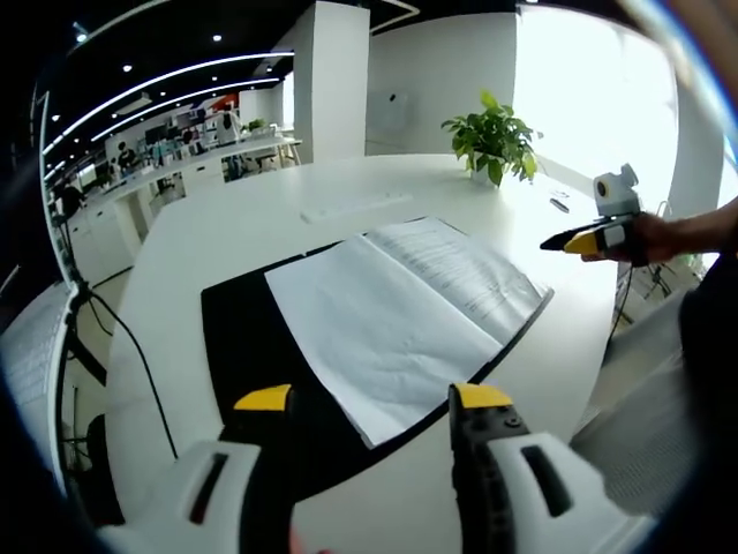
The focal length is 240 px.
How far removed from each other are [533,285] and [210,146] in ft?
16.146

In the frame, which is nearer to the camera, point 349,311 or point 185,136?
point 349,311

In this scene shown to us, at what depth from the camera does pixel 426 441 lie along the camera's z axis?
0.175 meters

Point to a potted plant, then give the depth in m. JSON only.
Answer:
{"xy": [495, 139], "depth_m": 0.680}

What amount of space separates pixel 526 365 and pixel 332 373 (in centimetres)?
22.1

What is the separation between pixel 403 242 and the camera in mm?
410

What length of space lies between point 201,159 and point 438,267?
8.096 ft

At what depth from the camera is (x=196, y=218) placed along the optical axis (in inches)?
21.47

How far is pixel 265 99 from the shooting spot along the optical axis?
493.0 cm

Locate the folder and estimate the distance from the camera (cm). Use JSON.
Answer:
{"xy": [248, 335], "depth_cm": 26.0}

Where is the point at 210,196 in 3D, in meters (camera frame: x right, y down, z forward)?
(-0.581, -0.290, 0.700)

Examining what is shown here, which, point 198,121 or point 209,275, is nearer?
point 209,275

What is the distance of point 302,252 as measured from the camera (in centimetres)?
40.6

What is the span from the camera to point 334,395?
209 mm

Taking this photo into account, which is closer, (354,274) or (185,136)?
(354,274)

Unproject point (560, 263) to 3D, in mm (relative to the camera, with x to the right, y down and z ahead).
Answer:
(407, -29, 408)

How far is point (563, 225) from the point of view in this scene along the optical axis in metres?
0.598

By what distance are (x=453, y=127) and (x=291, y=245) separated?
81.9cm

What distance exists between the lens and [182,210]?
0.618 metres
